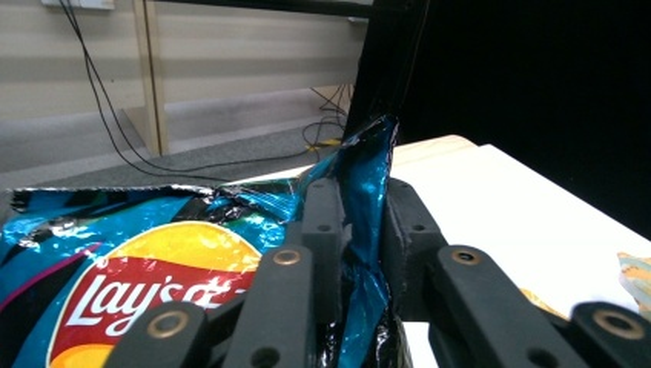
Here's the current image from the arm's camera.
Input: camera to the spot at pixel 85,128 distance pls
Give it in centimeters. Roughly is fine. Spell it out.
Output: one hundred thirty centimetres
Input: Can you tell me whether the spot at pixel 280,292 or the spot at pixel 469,117 is closer to the camera?
Output: the spot at pixel 280,292
Input: does the spot at pixel 217,144 exceed 300 centimetres in distance from the camera
Yes or no?
Output: no
Input: What's the depth to the spot at pixel 487,45 (centimeters)? Roughly is fine. Spell it out.
Output: one hundred twenty-nine centimetres
Input: Depth estimate for the spot at pixel 430,97, please. Give it in centimeters. Roughly is fine. Spell it out.
Output: one hundred fifty-four centimetres
